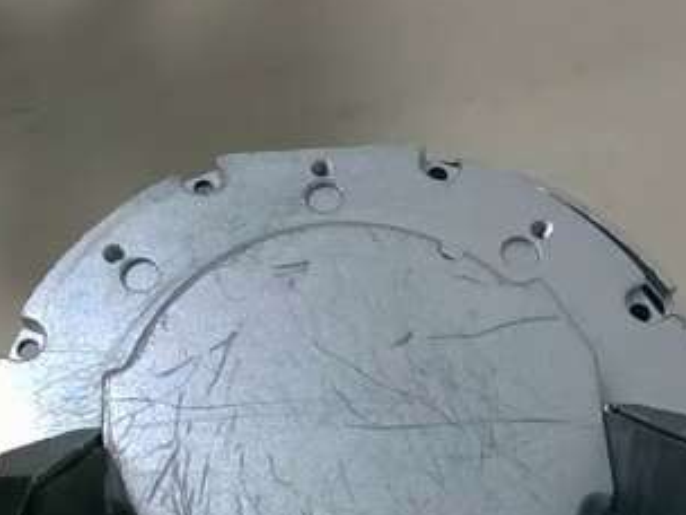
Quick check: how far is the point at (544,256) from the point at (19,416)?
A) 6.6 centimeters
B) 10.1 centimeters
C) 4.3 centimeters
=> A)
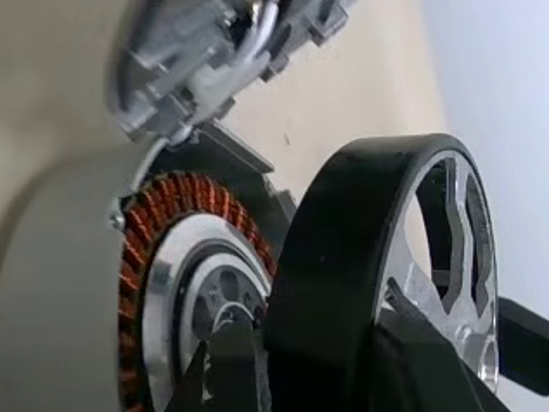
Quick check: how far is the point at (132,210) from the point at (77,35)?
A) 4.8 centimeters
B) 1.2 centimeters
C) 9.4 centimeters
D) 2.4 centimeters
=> A)
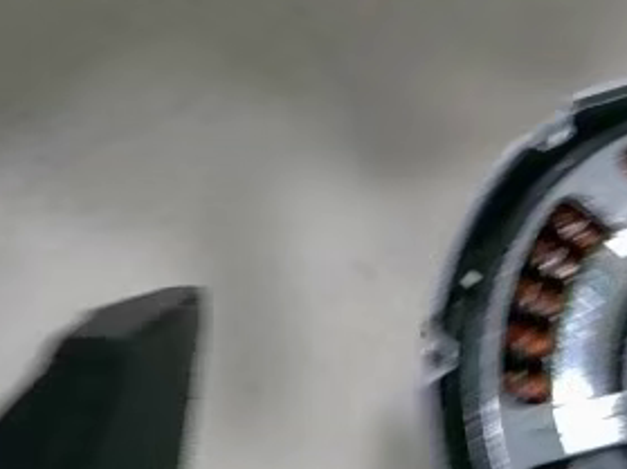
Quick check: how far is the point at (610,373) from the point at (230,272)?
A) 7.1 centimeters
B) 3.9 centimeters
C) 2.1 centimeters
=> A)
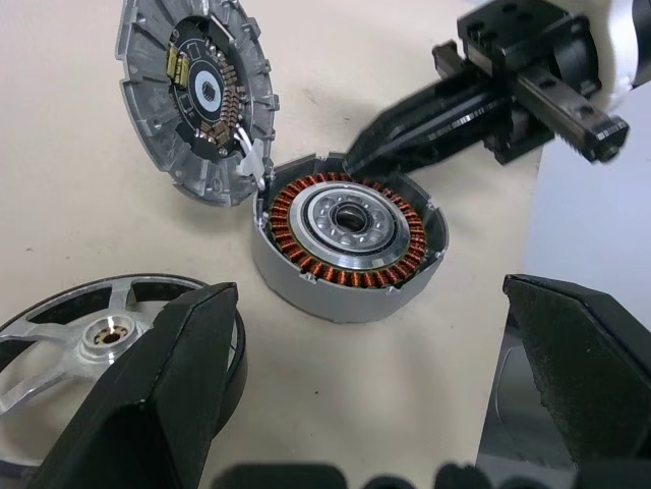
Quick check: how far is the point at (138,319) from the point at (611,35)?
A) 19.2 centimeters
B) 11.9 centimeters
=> A)
